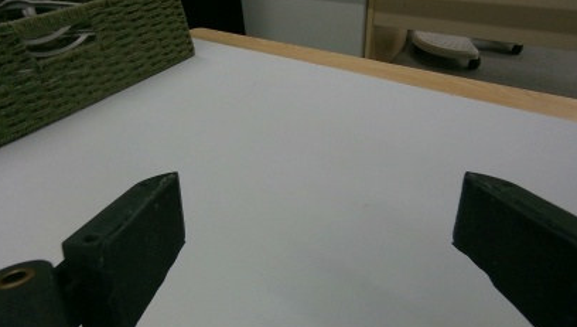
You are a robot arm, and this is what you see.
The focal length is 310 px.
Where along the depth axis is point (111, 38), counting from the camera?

43.4 cm from the camera.

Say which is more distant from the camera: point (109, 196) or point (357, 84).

Point (357, 84).

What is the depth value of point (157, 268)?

I'd say 7.8 cm.

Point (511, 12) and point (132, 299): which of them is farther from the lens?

Point (511, 12) is deeper.

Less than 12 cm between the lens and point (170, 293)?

No

